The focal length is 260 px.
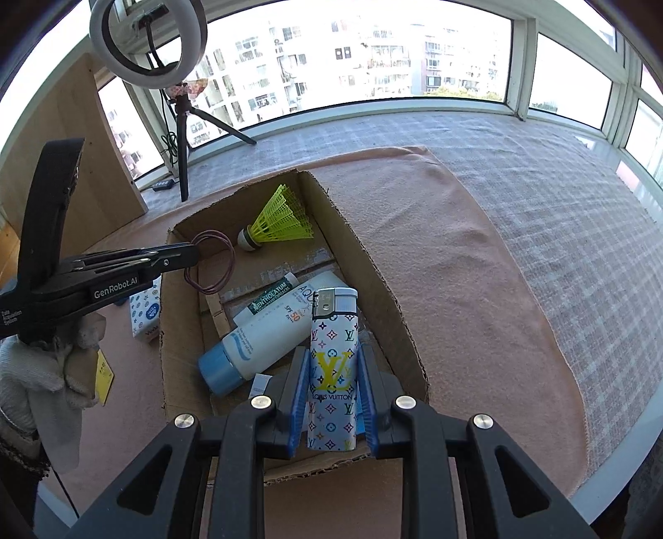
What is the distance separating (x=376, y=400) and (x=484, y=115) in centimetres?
71.4

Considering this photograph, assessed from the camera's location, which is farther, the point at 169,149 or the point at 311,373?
the point at 169,149

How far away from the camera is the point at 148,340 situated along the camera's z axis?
236mm

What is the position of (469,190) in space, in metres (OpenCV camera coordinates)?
(0.189, -0.134, 0.300)

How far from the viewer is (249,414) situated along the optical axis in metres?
0.069

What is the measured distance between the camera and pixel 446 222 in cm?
26.7

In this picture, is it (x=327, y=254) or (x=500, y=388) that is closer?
(x=500, y=388)

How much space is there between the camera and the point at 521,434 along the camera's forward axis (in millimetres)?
144

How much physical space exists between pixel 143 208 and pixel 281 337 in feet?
1.487

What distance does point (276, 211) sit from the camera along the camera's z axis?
23.6 centimetres

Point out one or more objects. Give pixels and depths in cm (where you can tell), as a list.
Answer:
- white monogram-printed lighter [334, 365]: 11.1 cm
- yellow card [104, 375]
- black tripod [182, 137]: 33.7 cm
- blue cap [220, 369]: 18.0 cm
- light wooden board [62, 133]
- peach-pink fleece cloth [468, 265]: 23.4 cm

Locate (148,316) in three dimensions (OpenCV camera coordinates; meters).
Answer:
(-0.204, 0.031, 0.229)

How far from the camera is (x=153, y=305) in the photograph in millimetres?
235

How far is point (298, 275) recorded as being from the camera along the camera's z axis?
0.251m

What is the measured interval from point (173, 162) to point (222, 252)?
34.3 centimetres

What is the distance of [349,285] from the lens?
0.770 ft

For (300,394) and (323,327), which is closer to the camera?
(300,394)

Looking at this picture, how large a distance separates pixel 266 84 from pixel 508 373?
2.076 ft
